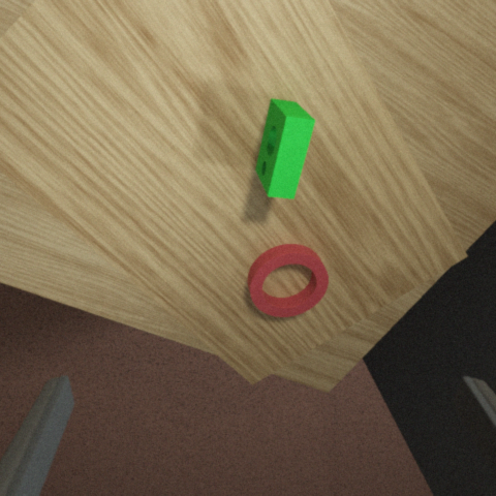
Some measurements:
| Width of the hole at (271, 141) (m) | 0.032 |
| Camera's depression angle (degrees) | 57 |
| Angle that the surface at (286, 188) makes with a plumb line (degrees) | 90 |
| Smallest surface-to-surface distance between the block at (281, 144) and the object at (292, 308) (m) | 0.104 |
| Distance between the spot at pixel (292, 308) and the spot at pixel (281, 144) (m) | 0.267 |
